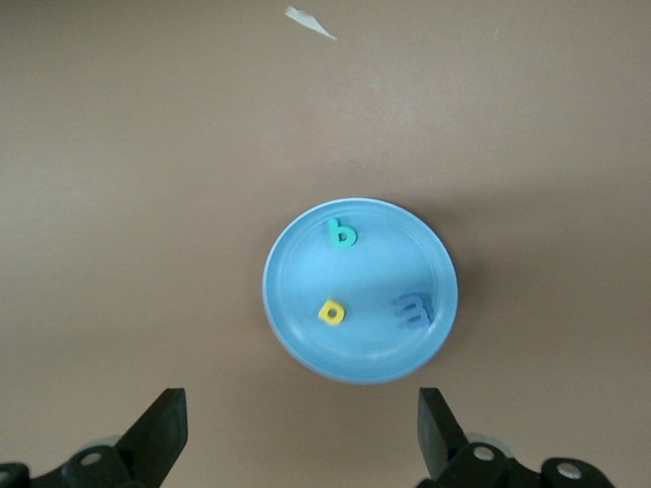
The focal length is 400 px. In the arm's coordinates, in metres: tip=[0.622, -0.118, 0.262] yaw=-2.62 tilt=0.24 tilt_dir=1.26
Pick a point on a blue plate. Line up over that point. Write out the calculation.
Blue plate: at (362, 254)
Where the gripper would land: (362, 247)
Gap right in the picture ≈ 0.000 m
Gap up in the picture ≈ -0.007 m
Picture right, in the arm's axes = (cos(yaw), sin(yaw)) = (cos(-2.62), sin(-2.62)) = (-0.867, -0.498)
Picture up, in the arm's axes = (-sin(yaw), cos(yaw)) = (0.498, -0.867)
Move = gap right × picture right + gap up × picture up = 0.000 × (-0.867, -0.498) + (-0.007) × (0.498, -0.867) = (-0.003, 0.006) m
Goal = tip + move = (0.622, -0.118) + (-0.003, 0.006) = (0.619, -0.112) m
Distance to move = √((-0.003)² + 0.006²) = 0.007 m
Lined up already (within 0.02 m)? 0.007 < 0.02, so yes
